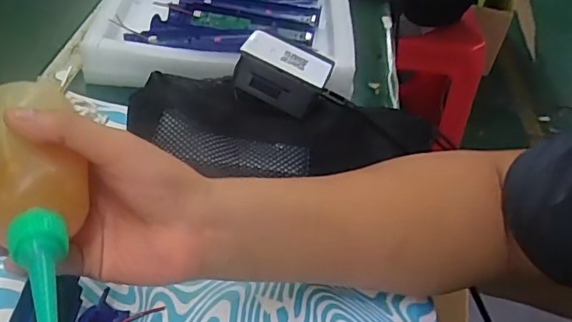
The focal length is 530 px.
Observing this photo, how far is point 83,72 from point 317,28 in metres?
0.273

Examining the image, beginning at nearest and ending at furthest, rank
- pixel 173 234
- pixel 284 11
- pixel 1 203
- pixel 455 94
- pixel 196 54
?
pixel 1 203 → pixel 173 234 → pixel 196 54 → pixel 284 11 → pixel 455 94

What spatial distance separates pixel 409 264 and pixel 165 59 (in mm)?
309

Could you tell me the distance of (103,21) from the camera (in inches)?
21.98

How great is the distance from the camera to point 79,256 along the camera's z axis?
30.4 cm

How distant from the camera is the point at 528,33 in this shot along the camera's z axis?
1.993m

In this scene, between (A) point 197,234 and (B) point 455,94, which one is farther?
(B) point 455,94

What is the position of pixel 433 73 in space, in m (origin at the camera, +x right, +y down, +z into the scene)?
(0.354, -0.219, 1.403)

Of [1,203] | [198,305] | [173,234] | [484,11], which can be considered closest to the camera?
[1,203]

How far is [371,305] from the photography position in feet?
1.314

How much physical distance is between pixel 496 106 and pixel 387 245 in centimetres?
175.9

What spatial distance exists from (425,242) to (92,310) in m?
0.225

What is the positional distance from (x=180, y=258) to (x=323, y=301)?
0.431ft

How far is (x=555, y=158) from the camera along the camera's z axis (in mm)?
369

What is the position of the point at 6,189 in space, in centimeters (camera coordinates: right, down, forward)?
(-14.4, 1.5, 25.3)

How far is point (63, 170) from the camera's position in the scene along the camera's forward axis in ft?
0.891

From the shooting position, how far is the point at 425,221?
375mm

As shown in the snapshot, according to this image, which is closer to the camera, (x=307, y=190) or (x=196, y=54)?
(x=307, y=190)

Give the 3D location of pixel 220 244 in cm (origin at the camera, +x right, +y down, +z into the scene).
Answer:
(-4.1, 5.0, 31.9)

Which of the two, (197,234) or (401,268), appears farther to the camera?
(401,268)

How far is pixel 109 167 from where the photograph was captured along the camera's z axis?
0.954ft

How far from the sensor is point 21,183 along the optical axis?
0.253 metres

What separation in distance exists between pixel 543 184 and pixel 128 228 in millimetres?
262
